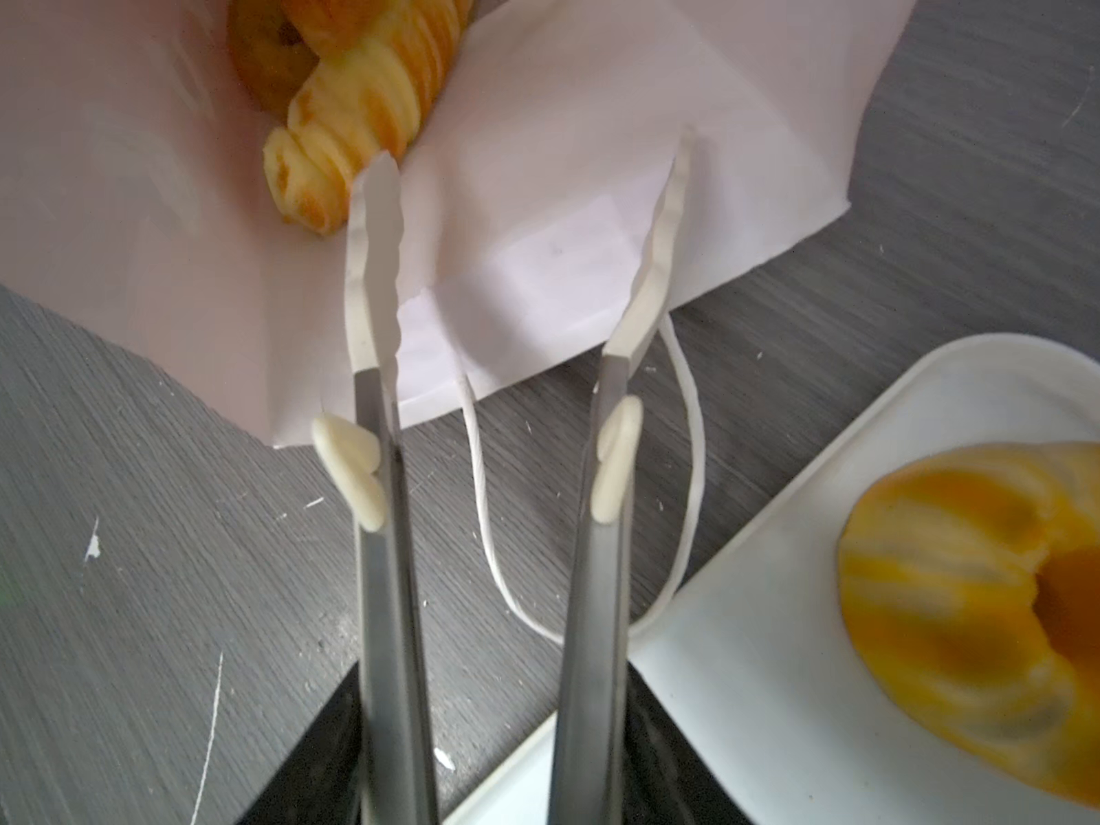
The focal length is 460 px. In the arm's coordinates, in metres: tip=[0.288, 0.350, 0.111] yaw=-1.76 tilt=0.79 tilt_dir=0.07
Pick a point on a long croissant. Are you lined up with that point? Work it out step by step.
Long croissant: at (360, 107)
Where the gripper would land if lowered vertically: (549, 625)
Gap right in the picture ≈ -0.062 m
Gap up in the picture ≈ 0.193 m
Picture right, in the arm's axes = (cos(yaw), sin(yaw)) = (cos(-1.76), sin(-1.76)) = (-0.188, -0.982)
Picture up, in the arm's axes = (-sin(yaw), cos(yaw)) = (0.982, -0.188)
Move = gap right × picture right + gap up × picture up = -0.062 × (-0.188, -0.982) + 0.193 × (0.982, -0.188) = (0.201, 0.025) m
Target = tip + move = (0.288, 0.350) + (0.201, 0.025) = (0.489, 0.375) m
Length of the move = √(0.201² + 0.025²) = 0.203 m
Lined up (within 0.02 m)? 0.203 ≥ 0.02, so no
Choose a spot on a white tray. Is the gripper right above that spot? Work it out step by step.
White tray: at (750, 665)
Where the gripper would land if lowered vertically: (549, 625)
Gap right in the picture ≈ 0.070 m
Gap up in the picture ≈ -0.011 m
Picture right, in the arm's axes = (cos(yaw), sin(yaw)) = (cos(-1.76), sin(-1.76)) = (-0.188, -0.982)
Picture up, in the arm's axes = (-sin(yaw), cos(yaw)) = (0.982, -0.188)
Move = gap right × picture right + gap up × picture up = 0.070 × (-0.188, -0.982) + (-0.011) × (0.982, -0.188) = (-0.024, -0.067) m
Target = tip + move = (0.288, 0.350) + (-0.024, -0.067) = (0.264, 0.283) m
Length of the move = √((-0.024)² + (-0.067)²) = 0.071 m
Lined up (within 0.02 m)? 0.071 ≥ 0.02, so no
